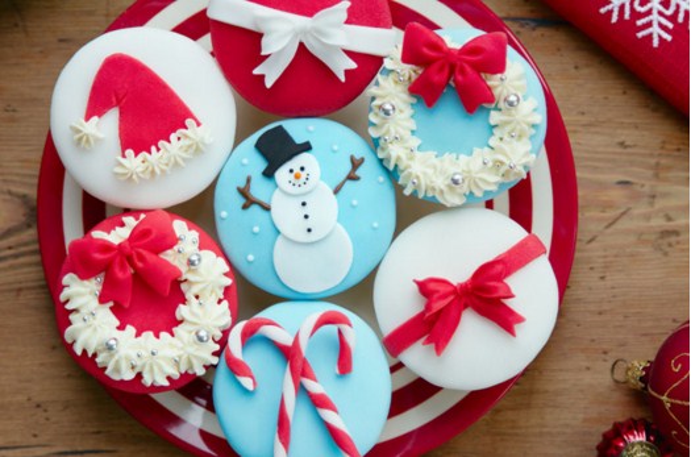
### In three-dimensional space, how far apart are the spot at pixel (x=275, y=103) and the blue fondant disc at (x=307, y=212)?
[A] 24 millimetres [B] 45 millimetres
[B] 45 millimetres

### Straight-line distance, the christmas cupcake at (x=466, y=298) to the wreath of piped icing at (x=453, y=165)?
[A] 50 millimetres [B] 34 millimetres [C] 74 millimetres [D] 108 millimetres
[A] 50 millimetres

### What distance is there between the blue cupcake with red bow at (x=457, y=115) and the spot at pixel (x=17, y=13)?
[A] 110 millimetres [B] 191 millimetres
[B] 191 millimetres

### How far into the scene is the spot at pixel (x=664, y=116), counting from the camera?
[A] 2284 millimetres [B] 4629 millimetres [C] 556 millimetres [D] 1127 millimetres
[C] 556 millimetres

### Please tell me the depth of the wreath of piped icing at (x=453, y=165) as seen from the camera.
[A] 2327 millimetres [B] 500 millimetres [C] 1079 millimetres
[B] 500 millimetres

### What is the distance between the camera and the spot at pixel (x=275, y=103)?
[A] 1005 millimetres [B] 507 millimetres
[B] 507 millimetres

